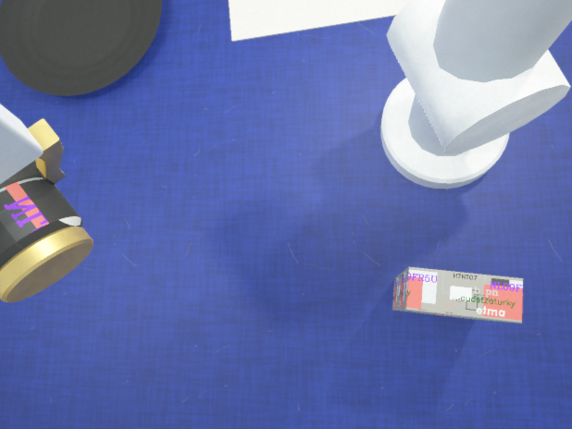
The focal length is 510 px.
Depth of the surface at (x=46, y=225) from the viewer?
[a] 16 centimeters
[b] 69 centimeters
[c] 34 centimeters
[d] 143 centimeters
c
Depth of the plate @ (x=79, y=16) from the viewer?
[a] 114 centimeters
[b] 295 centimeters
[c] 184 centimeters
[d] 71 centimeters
d
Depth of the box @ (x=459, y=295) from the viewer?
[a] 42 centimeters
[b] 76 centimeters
a
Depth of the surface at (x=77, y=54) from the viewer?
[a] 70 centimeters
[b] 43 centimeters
a
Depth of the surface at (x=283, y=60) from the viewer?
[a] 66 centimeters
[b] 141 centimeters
a
